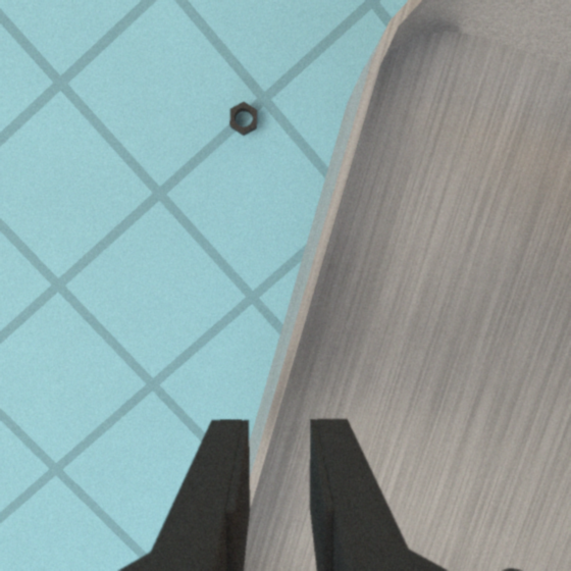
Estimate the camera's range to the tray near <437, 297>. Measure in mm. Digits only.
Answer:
174
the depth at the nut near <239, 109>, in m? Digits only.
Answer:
0.163
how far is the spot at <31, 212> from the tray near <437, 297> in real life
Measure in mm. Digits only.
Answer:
155
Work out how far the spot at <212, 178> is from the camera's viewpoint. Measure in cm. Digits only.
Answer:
16.9
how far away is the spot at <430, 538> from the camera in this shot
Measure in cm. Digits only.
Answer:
18.5
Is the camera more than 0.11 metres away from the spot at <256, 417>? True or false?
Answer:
True
